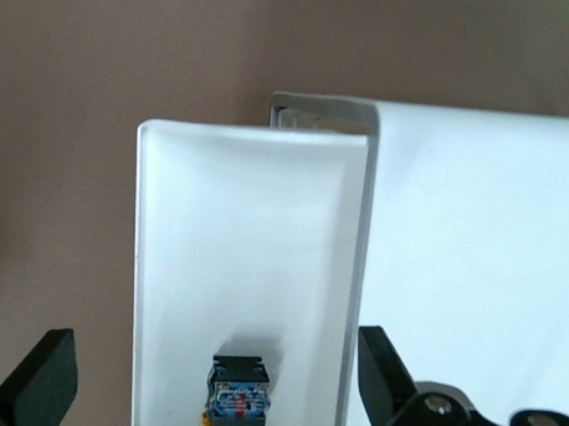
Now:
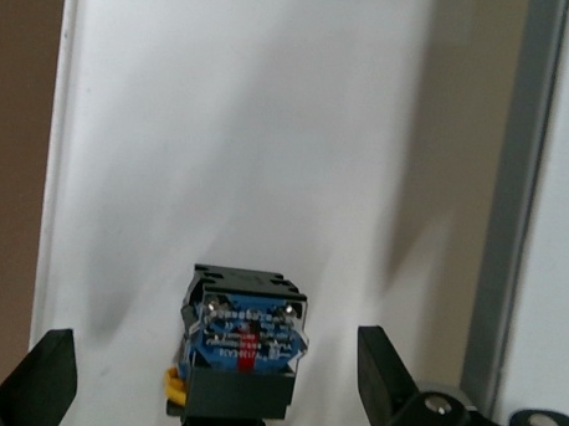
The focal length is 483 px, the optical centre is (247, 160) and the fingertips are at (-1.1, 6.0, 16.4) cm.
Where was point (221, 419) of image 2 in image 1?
out of view
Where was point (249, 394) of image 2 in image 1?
out of view
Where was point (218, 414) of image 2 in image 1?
out of view
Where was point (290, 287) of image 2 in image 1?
[263, 371]
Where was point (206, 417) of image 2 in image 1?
out of view
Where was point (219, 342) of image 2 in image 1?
[225, 404]
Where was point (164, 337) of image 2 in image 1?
[199, 394]
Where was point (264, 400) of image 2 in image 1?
out of view
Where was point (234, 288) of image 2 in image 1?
[231, 378]
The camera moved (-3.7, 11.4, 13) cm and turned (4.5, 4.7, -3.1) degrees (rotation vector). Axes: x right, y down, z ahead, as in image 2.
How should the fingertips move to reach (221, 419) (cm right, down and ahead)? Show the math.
In image 1: out of view, so can't triangulate
Depth by eye ~ 15.1 cm
Right of the camera = (x - centre x) * depth / focal length = (221 - 247) * 15.1 / 483 = -0.8 cm
Down from the camera = (y - centre y) * depth / focal length = (419 - 160) * 15.1 / 483 = 8.1 cm
Offset = (right, down, depth) - fingertips = (-0.8, 8.1, 15.1) - (-1.1, 6.0, 16.4) = (0.3, 2.1, -1.3) cm
Between the fingers? no
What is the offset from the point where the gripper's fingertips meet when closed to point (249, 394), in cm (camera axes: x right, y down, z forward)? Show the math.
In image 1: out of view, so can't triangulate
Depth by eye ~ 14.8 cm
Right of the camera = (x - centre x) * depth / focal length = (249 - 247) * 14.8 / 483 = 0.1 cm
Down from the camera = (y - centre y) * depth / focal length = (394 - 160) * 14.8 / 483 = 7.2 cm
Offset = (right, down, depth) - fingertips = (0.1, 7.2, 14.8) - (-1.1, 6.0, 16.4) = (1.2, 1.2, -1.6) cm
Between the fingers? maybe
